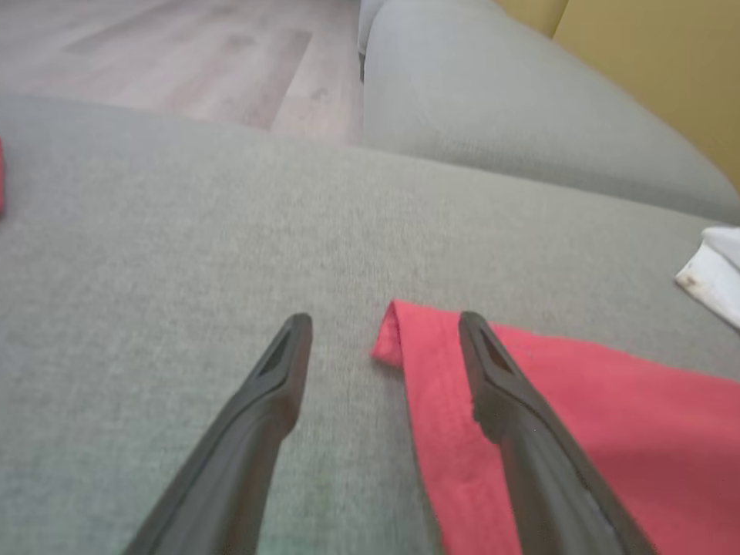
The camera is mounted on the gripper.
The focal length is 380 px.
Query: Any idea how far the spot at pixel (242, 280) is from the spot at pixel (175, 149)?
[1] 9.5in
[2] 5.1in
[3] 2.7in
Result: 2
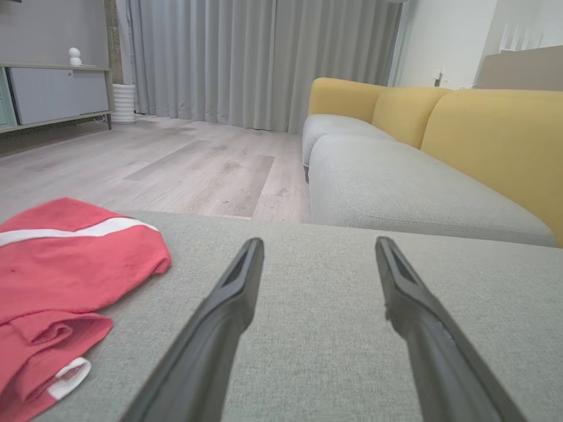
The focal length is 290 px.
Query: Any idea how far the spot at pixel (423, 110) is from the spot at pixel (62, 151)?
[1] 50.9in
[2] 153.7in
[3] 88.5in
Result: 3
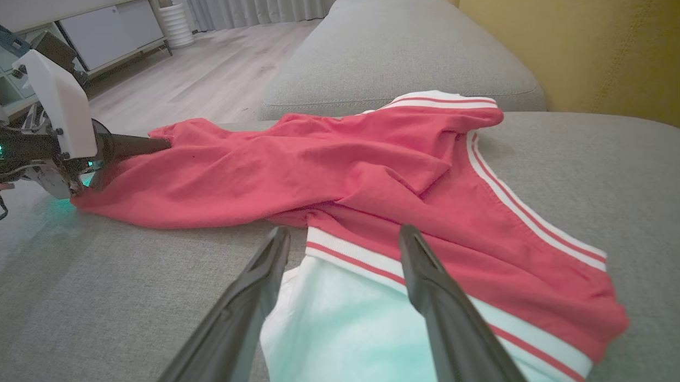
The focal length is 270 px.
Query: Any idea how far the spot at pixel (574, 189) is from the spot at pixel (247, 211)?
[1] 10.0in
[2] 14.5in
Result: 1
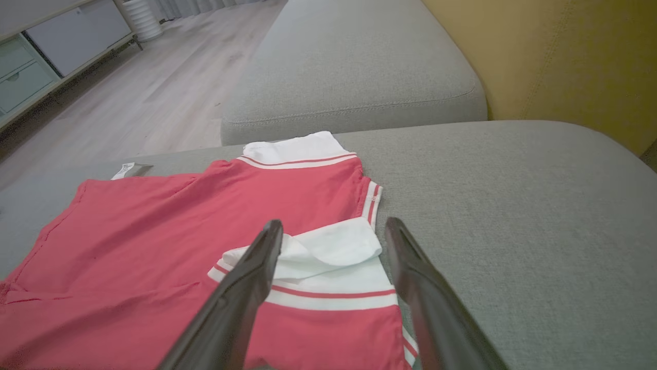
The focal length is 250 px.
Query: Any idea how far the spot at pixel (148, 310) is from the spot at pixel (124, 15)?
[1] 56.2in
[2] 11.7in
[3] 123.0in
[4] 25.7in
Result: 3
